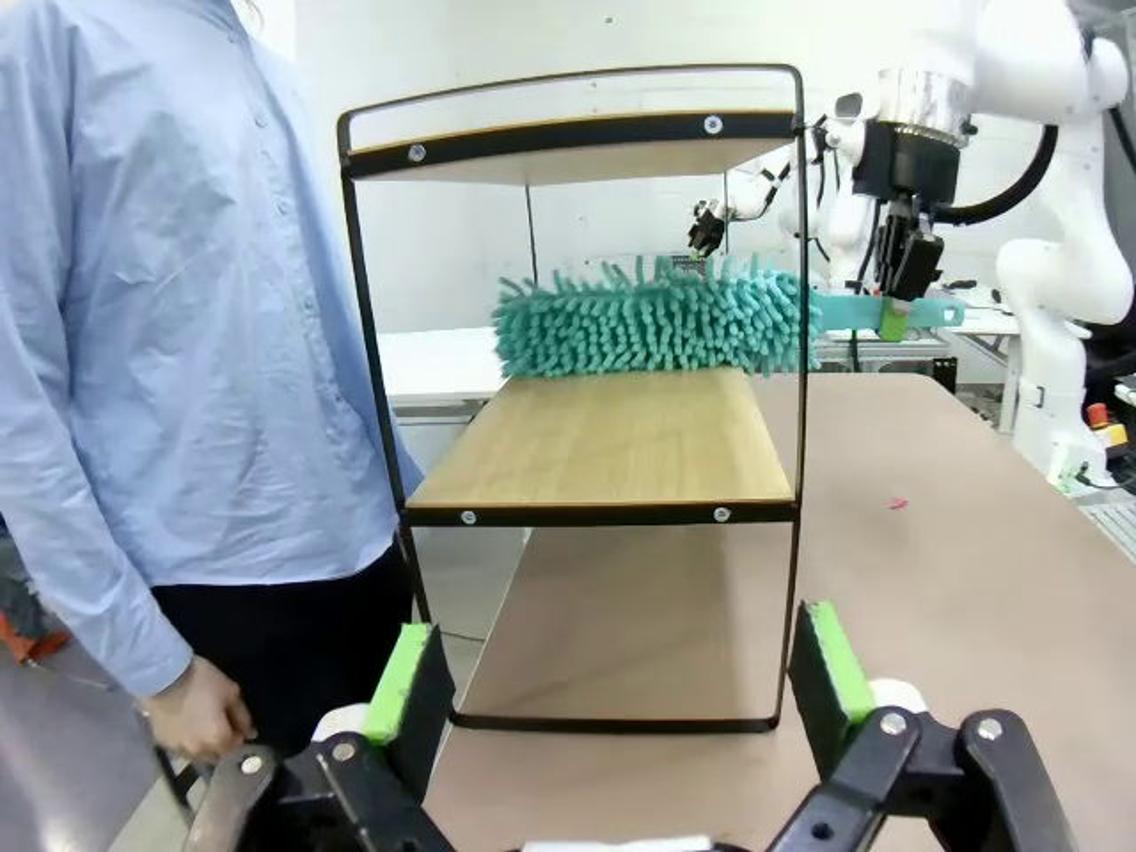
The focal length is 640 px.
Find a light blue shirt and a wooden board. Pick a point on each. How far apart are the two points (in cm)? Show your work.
Light blue shirt: at (190, 425), depth ≈ 41.1 cm
Wooden board: at (629, 439), depth ≈ 38.5 cm
Gap in the image plane ≈ 31.6 cm
Depth gap = 41.1 - 38.5 = 2.6 cm
Distance = √(gap in the image plane² + depth gap²) = √(31.6² + 2.6²) = 31.7 cm
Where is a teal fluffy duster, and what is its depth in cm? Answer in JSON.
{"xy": [677, 320], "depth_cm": 49.7}
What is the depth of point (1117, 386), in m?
1.017
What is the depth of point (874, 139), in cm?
40.3
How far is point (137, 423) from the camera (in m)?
0.381
